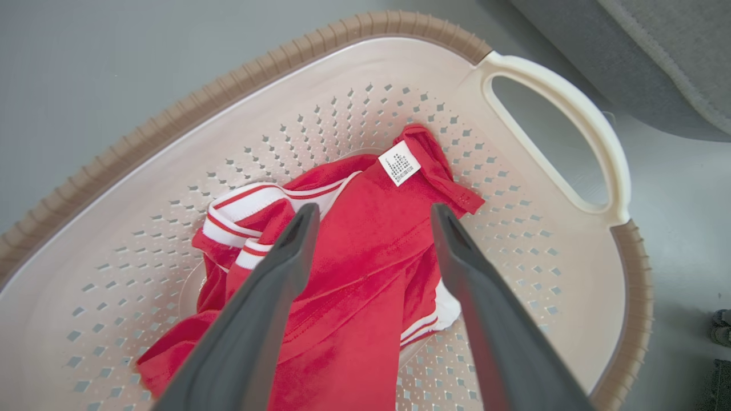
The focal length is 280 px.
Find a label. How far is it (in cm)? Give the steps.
Location: (400, 164)
Edge pixels: (390, 149), (409, 177)
Size in the image = √((409 - 390)² + (177 - 149)²) = 34 px
Physical size ≈ 2.2 cm
Distance = focal length × physical size / size in the image = 280 × 2.2 / 34 = 18.1 cm
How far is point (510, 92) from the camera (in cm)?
28.5
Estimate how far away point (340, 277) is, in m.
0.173
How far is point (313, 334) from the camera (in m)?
0.166
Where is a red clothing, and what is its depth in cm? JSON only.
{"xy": [366, 273], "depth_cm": 17.5}
